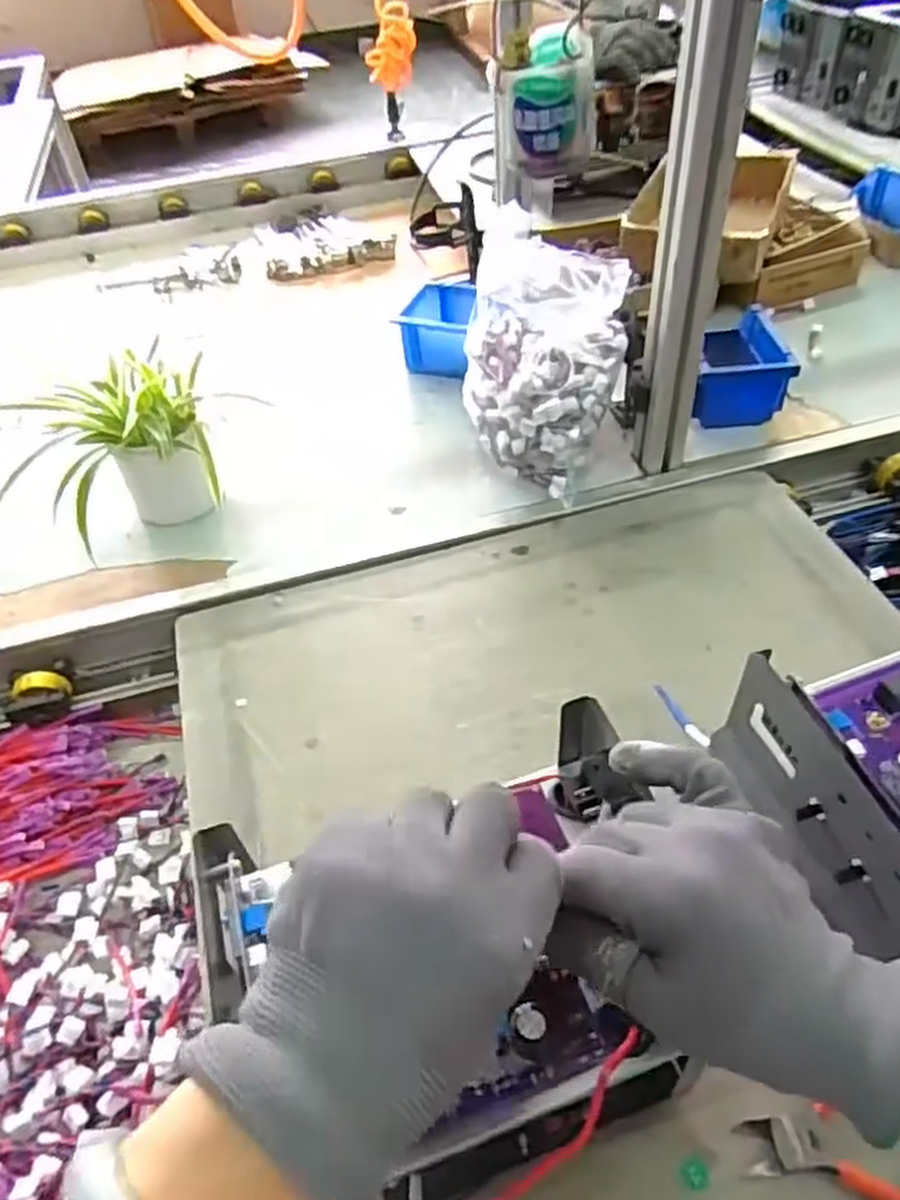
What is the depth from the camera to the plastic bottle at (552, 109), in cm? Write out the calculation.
Edge pixels: (543, 27), (555, 178)
Physical size across the line of sight ~ 10.0 cm
Apparent size = sqrt((555 - 543)**2 + (178 - 27)**2) = 151 px
Focal length ~ 800 px
Distance from the camera = focal length * physical size / apparent size = 800 * 10.0 / 151 = 53.0 cm
